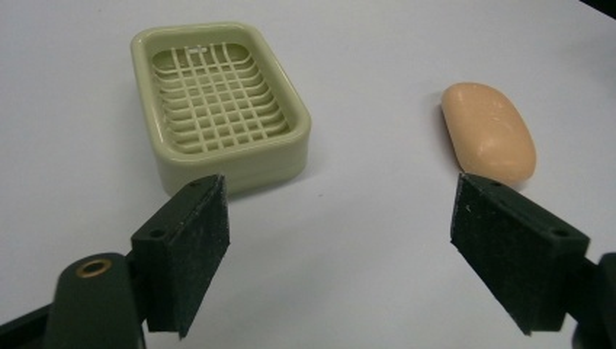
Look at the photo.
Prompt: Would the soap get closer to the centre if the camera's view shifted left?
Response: no

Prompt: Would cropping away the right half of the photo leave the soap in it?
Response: no

